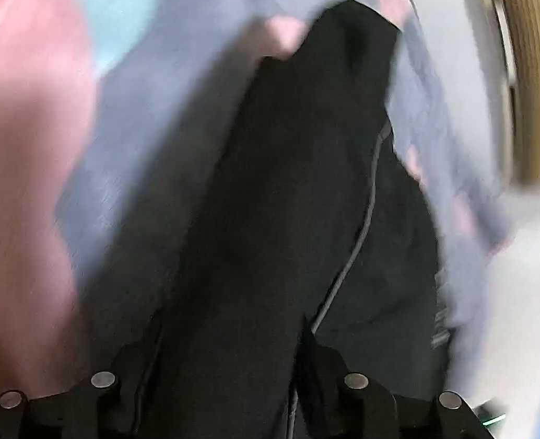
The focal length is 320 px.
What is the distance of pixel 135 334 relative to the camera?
120mm

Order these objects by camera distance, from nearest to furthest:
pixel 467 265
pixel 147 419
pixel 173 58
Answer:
pixel 147 419 < pixel 173 58 < pixel 467 265

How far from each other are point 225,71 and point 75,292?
13.5 cm

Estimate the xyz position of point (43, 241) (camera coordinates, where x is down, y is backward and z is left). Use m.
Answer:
(0.007, -0.097, 0.083)

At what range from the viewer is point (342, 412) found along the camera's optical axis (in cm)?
6.9

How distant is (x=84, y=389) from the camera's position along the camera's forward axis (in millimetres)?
62

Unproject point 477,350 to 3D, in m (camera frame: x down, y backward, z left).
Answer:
(0.384, -0.781, -0.651)

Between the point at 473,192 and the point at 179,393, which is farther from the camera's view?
the point at 473,192

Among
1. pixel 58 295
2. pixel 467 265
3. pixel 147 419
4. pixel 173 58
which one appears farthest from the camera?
pixel 467 265

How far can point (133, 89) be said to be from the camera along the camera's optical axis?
126 millimetres

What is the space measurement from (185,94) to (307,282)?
4.11 inches

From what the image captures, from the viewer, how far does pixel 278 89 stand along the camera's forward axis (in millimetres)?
139

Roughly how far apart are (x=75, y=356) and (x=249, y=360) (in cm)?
7.2

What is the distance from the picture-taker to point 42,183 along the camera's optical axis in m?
0.098

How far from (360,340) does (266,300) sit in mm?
100

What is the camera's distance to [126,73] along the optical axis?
123 millimetres

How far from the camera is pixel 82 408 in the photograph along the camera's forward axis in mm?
55

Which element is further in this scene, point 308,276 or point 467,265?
point 467,265

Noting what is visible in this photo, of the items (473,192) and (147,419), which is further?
(473,192)

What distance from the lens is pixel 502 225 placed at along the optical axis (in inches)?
35.94

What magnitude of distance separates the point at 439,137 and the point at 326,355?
32.55 inches

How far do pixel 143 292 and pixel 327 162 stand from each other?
9.4 centimetres

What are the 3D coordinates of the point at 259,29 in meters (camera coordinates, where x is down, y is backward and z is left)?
(-0.125, -0.186, 0.004)
